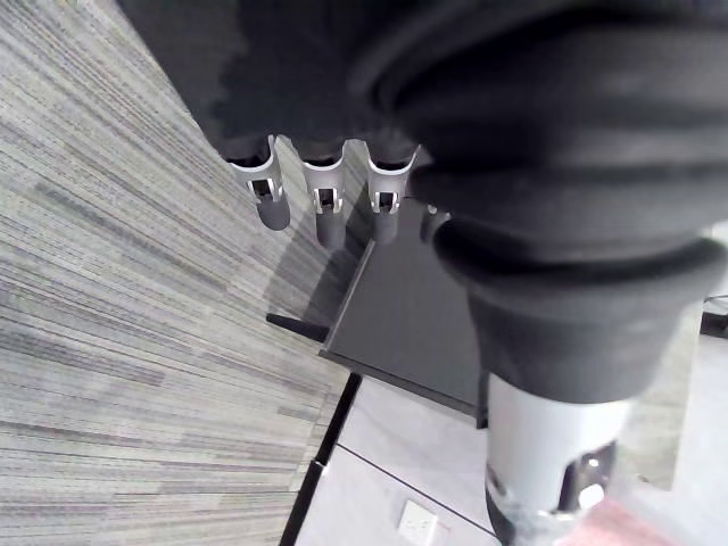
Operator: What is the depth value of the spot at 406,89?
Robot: The camera is separated from the spot at 406,89 by 0.056 m.
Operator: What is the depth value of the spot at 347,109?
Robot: The camera is separated from the spot at 347,109 by 0.071 m.
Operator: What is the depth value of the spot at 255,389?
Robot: The camera is separated from the spot at 255,389 by 0.803 m.
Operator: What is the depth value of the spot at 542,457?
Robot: The camera is separated from the spot at 542,457 by 0.064 m.
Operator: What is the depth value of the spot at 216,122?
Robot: The camera is separated from the spot at 216,122 by 0.082 m.
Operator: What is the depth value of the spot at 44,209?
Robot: The camera is separated from the spot at 44,209 by 0.464 m.
